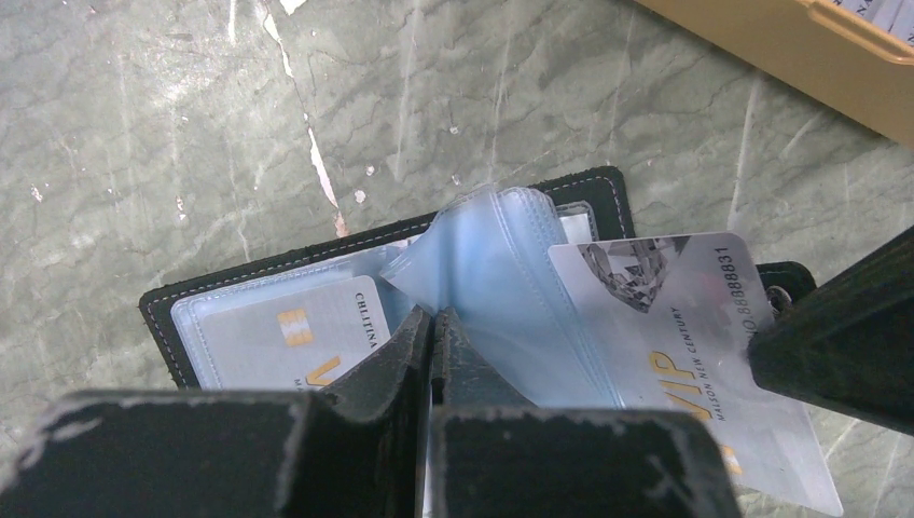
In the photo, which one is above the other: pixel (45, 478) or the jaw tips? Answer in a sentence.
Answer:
In the photo, the jaw tips are above pixel (45, 478).
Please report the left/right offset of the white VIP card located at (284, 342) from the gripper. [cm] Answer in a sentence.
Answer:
The TCP must translate sideways to align with the white VIP card located at (284, 342), by 4.6cm left.
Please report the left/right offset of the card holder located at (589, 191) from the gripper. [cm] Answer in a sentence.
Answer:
The TCP must translate sideways to align with the card holder located at (589, 191), by 4.7cm right.
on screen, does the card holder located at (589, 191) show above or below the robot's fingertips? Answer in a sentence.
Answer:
In the picture, the card holder located at (589, 191) is above the robot's fingertips.
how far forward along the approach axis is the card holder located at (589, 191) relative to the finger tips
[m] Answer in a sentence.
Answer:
The forward offset of the card holder located at (589, 191) from the gripper's fingertips along the tool axis is 0.027m.
